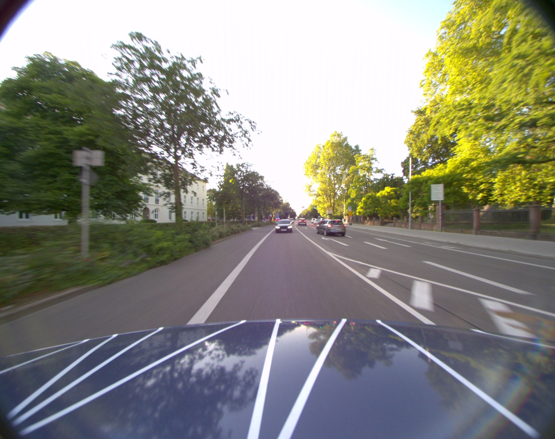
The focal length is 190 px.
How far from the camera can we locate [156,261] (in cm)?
704

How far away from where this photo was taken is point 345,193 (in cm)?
6418

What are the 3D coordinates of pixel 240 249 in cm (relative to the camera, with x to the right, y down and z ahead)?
(-221, 158, 1126)

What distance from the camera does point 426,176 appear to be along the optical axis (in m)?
20.7

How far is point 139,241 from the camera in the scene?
7.38 m

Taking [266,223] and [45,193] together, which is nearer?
[45,193]

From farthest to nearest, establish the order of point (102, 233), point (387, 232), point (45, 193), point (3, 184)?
point (387, 232)
point (45, 193)
point (3, 184)
point (102, 233)

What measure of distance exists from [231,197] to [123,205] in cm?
821

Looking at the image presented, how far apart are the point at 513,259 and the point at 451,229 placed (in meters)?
11.0

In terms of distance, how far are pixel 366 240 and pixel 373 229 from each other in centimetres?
1186

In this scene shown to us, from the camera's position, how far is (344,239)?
1480 centimetres

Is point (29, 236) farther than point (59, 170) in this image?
No

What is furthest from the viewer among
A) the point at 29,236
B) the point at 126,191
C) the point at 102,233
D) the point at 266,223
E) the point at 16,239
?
the point at 266,223

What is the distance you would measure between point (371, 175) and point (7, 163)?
51898mm

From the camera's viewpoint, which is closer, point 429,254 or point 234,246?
point 429,254

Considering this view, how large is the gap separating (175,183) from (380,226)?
98.0ft

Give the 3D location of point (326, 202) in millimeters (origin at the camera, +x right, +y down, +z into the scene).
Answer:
(16330, -6572, 66020)

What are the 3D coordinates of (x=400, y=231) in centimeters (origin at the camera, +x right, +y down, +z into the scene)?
(1350, 106, 2149)

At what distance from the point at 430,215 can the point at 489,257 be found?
19496 millimetres

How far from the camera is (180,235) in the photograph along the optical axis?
33.8ft

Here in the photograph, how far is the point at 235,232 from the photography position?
20444 millimetres

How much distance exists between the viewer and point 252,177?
25046mm

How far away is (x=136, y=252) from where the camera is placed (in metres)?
6.84
